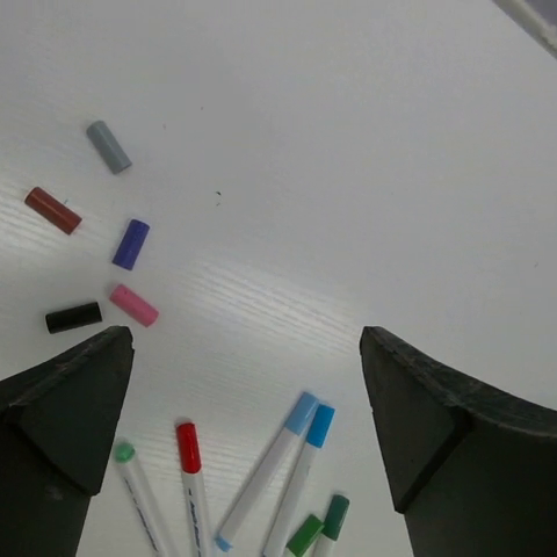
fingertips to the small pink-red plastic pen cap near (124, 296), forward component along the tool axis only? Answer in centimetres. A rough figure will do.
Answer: 9 cm.
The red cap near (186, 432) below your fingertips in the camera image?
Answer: Yes.
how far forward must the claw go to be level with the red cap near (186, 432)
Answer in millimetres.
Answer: 29 mm.
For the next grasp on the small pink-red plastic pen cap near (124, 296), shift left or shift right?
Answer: Left.
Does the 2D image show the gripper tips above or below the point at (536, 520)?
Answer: Above.
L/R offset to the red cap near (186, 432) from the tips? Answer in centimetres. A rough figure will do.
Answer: Left by 4 cm.
